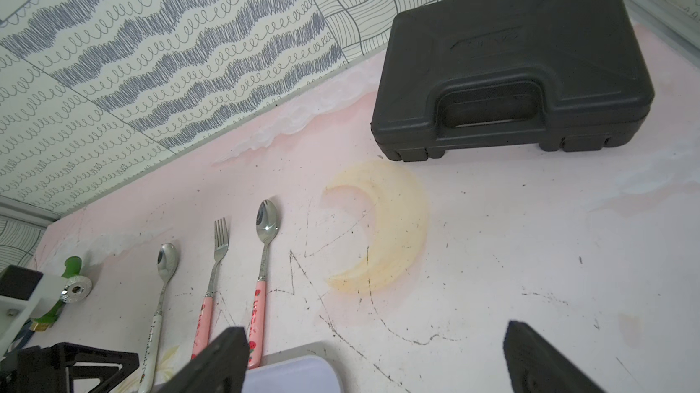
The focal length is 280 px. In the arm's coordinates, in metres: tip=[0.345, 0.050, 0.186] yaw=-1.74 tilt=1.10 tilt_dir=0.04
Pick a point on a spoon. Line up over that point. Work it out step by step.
Spoon: at (268, 213)
Where the gripper would land: (454, 367)
Gap right in the image ~ -0.213 m
Gap up in the image ~ 0.162 m
Image right, in the arm's axes = (cos(yaw), sin(yaw)) = (cos(-1.74), sin(-1.74)) = (-0.168, -0.986)
Image up, in the arm's axes = (-sin(yaw), cos(yaw)) = (0.986, -0.168)
Move = gap right * image right + gap up * image up = -0.213 * (-0.168, -0.986) + 0.162 * (0.986, -0.168) = (0.196, 0.183) m
Goal = tip + move = (0.345, 0.050) + (0.196, 0.183) = (0.541, 0.233) m
Length of the move = sqrt(0.196**2 + 0.183**2) = 0.268 m
Already lined up (within 0.02 m)? 0.268 >= 0.02, so no
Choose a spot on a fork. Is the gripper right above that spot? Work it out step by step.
Fork: at (221, 228)
Where the gripper would land: (454, 367)
Gap right in the image ~ -0.309 m
Gap up in the image ~ 0.162 m
Image right, in the arm's axes = (cos(yaw), sin(yaw)) = (cos(-1.74), sin(-1.74)) = (-0.168, -0.986)
Image up, in the arm's axes = (-sin(yaw), cos(yaw)) = (0.986, -0.168)
Move = gap right * image right + gap up * image up = -0.309 * (-0.168, -0.986) + 0.162 * (0.986, -0.168) = (0.212, 0.277) m
Goal = tip + move = (0.345, 0.050) + (0.212, 0.277) = (0.557, 0.327) m
Length of the move = sqrt(0.212**2 + 0.277**2) = 0.349 m
Lined up (within 0.02 m)? 0.349 >= 0.02, so no
